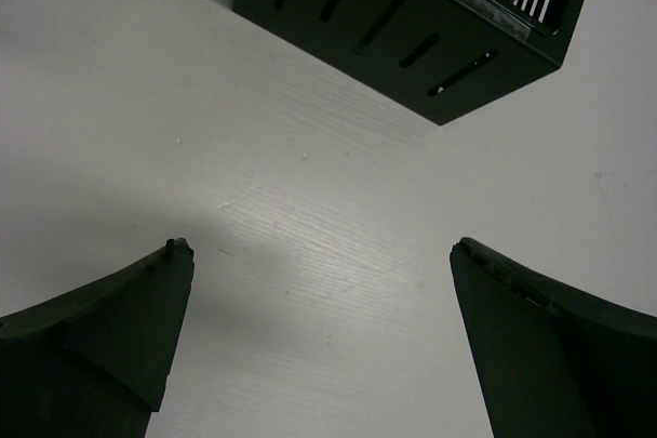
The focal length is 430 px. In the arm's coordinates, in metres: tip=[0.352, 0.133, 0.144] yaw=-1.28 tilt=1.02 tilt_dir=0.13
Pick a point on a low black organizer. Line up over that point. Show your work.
Low black organizer: at (384, 2)
Spot straight below the gripper: (267, 249)
Error right in the image ~ 0.050 m
Error up in the image ~ 0.133 m
Image right, in the arm's axes = (cos(yaw), sin(yaw)) = (cos(-1.28), sin(-1.28)) = (0.287, -0.958)
Image up, in the arm's axes = (-sin(yaw), cos(yaw)) = (0.958, 0.287)
Move = error right * image right + error up * image up = 0.050 * (0.287, -0.958) + 0.133 * (0.958, 0.287) = (0.142, -0.010) m
Target = tip + move = (0.352, 0.133) + (0.142, -0.010) = (0.494, 0.123) m
Distance to move = sqrt(0.142**2 + (-0.010)**2) = 0.142 m
Already lined up (within 0.02 m)? 0.142 >= 0.02, so no
